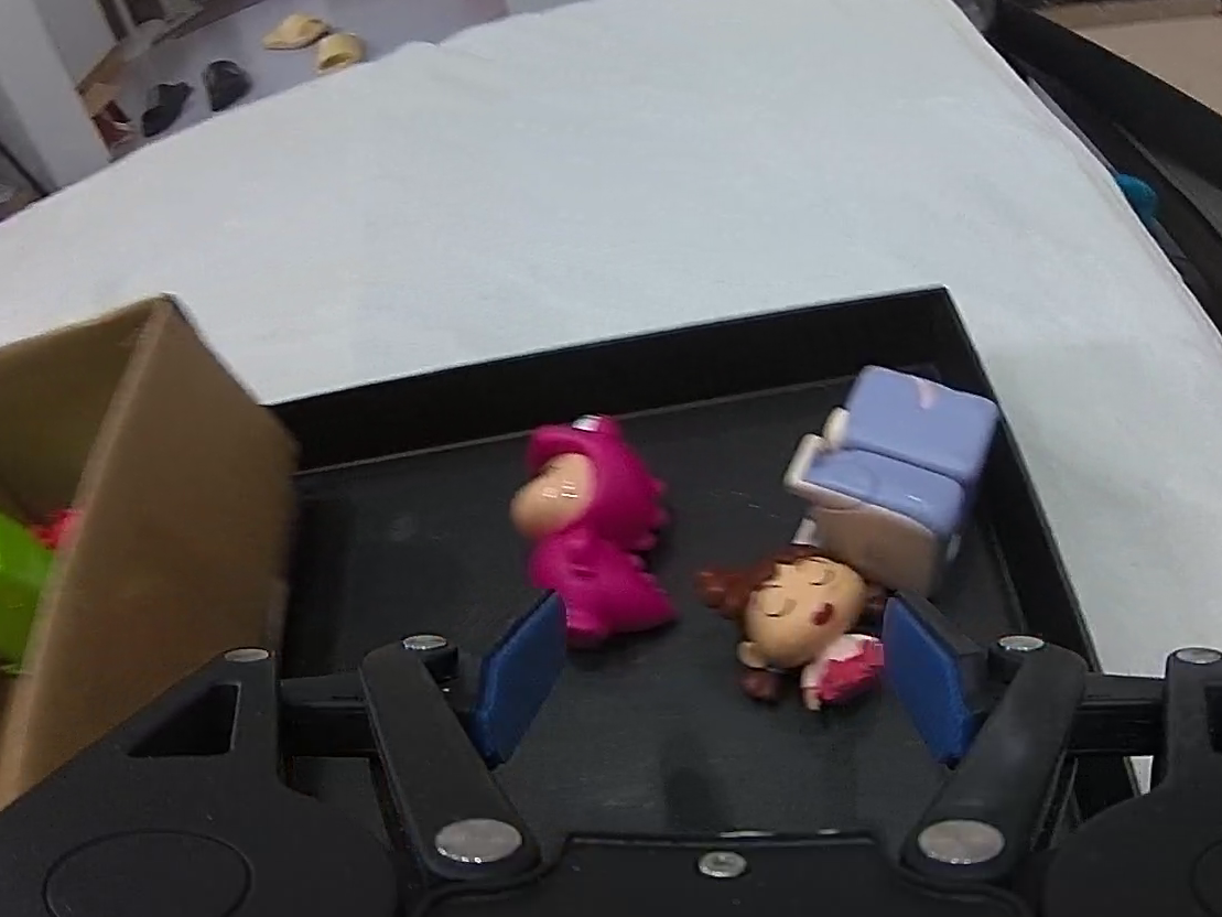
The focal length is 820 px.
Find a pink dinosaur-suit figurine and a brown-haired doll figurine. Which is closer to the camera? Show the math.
Pink dinosaur-suit figurine: pixel (593, 536), depth ≈ 20.8 cm
Brown-haired doll figurine: pixel (800, 610), depth ≈ 18.7 cm
Depths: 18.7 < 20.8
Answer: brown-haired doll figurine
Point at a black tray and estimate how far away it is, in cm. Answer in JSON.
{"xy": [921, 332], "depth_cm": 25.1}
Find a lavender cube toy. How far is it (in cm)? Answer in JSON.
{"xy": [901, 468], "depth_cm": 19.3}
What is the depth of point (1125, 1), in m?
0.464
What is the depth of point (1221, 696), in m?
0.076
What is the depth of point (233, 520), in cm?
19.7
